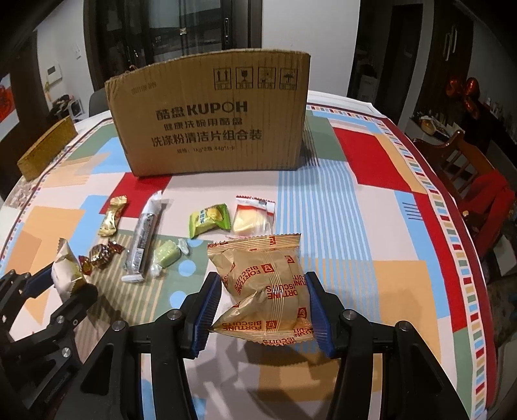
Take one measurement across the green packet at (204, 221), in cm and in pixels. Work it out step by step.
Physical span ≈ 4.3 cm
Edge pixels: (189, 225), (229, 215)
Span in the image = √((229 - 189)² + (225 - 215)²) = 41 px
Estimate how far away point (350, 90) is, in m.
2.527
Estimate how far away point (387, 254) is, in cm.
18.0
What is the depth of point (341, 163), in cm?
27.5
